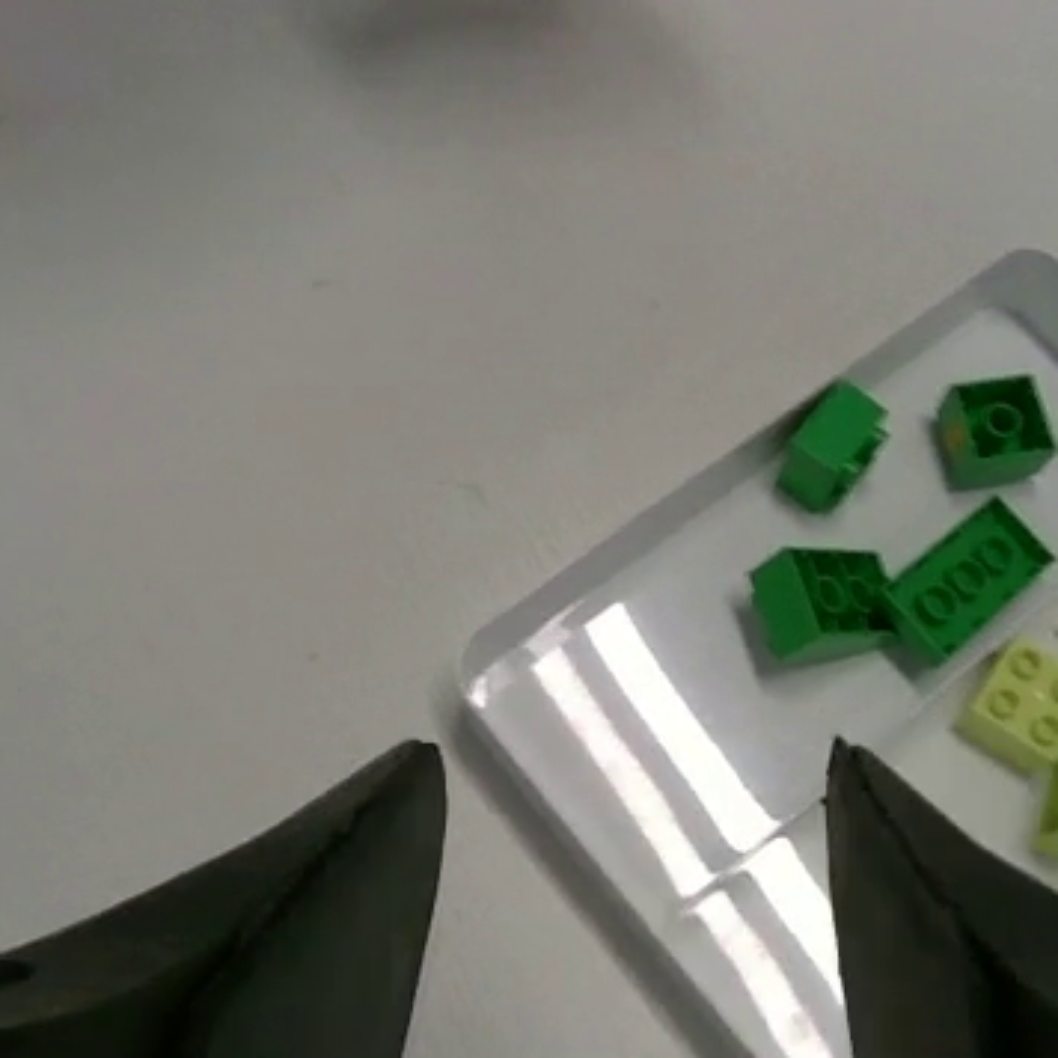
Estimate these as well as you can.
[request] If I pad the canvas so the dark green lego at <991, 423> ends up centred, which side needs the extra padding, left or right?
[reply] right
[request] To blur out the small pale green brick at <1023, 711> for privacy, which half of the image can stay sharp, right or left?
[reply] left
